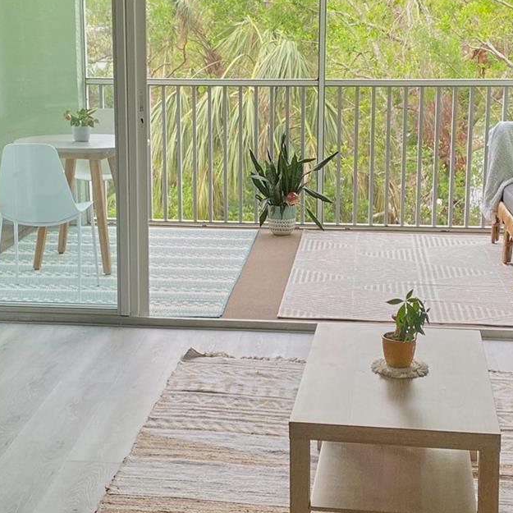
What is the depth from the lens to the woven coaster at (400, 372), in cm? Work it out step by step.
Edge pixels: (370, 368), (429, 370)
Actual size across the line of sight ≈ 15.5 cm
Size in pixels = sqrt((429 - 370)^2 + (370 - 368)^2) = 59 px
Focal length ≈ 1070 px
Depth = focal length * actual size / size in pixels = 1070 * 15.5 / 59 = 281.1 cm
